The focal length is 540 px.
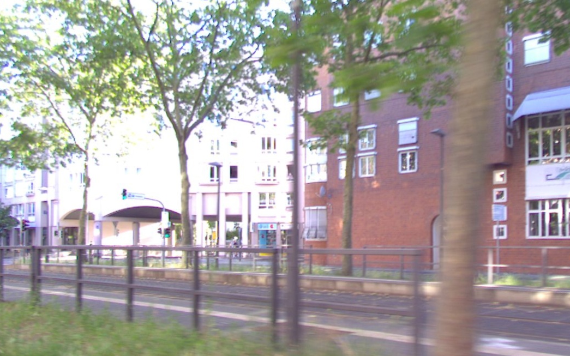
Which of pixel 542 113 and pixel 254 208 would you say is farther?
pixel 254 208

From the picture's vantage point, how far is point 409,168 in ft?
111

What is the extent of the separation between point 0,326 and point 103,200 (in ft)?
177

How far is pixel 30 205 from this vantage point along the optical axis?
71.5 m

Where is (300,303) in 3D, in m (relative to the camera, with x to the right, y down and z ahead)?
(0.35, 2.79, 12.30)

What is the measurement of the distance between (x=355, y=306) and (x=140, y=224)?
213 feet

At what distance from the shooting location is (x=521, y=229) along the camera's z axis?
2804 centimetres

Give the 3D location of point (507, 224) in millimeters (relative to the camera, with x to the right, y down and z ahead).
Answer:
(12255, 2425, 28648)

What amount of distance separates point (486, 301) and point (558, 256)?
17.1m

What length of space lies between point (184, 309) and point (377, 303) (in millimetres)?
5356

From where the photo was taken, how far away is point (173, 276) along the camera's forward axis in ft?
70.7

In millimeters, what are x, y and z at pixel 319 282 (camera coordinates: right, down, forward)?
(1039, 3039, 16165)

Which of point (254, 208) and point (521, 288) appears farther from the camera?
point (254, 208)

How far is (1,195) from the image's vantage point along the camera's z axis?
78.1 metres

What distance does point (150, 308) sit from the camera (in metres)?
8.76

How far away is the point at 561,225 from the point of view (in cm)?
2661

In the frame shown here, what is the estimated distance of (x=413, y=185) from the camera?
33390 millimetres

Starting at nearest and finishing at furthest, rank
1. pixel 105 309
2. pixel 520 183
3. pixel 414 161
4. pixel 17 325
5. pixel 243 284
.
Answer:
pixel 17 325, pixel 105 309, pixel 243 284, pixel 520 183, pixel 414 161

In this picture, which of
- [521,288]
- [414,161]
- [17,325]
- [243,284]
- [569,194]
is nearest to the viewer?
[17,325]

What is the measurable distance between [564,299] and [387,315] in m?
4.22

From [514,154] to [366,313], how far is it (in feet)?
71.7

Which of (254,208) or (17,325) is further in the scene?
(254,208)

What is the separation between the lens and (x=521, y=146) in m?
28.6
